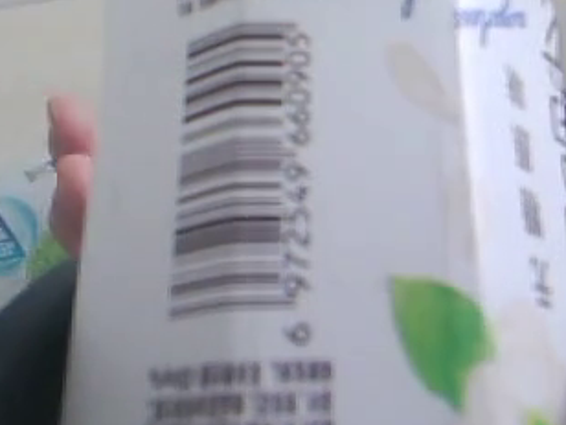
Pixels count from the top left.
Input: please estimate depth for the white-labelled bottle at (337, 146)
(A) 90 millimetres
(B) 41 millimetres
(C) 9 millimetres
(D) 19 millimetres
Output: (A) 90 millimetres
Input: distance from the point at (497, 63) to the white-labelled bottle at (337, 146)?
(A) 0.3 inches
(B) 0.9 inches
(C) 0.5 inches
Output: (B) 0.9 inches
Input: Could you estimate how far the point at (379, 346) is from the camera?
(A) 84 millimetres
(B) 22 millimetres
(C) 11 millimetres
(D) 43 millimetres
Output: (A) 84 millimetres
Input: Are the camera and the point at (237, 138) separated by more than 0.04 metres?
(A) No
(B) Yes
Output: (B) Yes
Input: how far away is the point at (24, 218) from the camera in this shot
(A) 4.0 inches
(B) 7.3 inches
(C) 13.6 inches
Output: (C) 13.6 inches
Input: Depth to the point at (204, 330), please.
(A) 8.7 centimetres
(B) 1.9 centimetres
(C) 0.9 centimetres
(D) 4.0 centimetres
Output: (A) 8.7 centimetres
